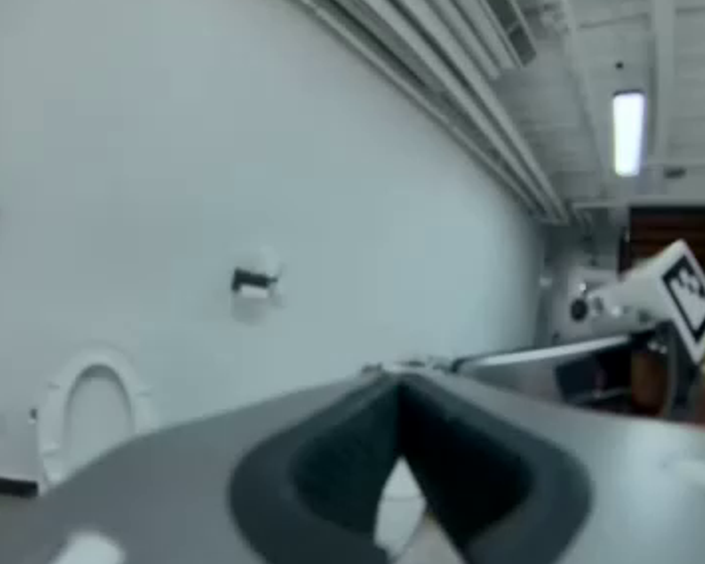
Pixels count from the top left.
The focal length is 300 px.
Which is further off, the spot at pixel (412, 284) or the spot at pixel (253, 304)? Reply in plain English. Of the spot at pixel (412, 284) and the spot at pixel (253, 304), the camera is farther from the spot at pixel (412, 284).
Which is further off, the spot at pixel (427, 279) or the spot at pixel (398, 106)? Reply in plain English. Of the spot at pixel (427, 279) and the spot at pixel (398, 106), the camera is farther from the spot at pixel (427, 279).
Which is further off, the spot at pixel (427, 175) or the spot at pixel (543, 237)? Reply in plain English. Of the spot at pixel (427, 175) and the spot at pixel (543, 237), the camera is farther from the spot at pixel (543, 237).
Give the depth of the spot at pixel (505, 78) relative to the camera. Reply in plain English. From where the picture was taken, the spot at pixel (505, 78) is about 1.79 m away.
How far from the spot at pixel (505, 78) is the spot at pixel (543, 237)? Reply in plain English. The 3D distance between the spot at pixel (543, 237) and the spot at pixel (505, 78) comes to 3.18 m.
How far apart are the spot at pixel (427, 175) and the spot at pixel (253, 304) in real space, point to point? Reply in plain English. The vector from the spot at pixel (427, 175) to the spot at pixel (253, 304) has a length of 1.49 m.
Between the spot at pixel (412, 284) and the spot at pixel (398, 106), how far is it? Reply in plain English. From the spot at pixel (398, 106) to the spot at pixel (412, 284) it is 1.23 m.
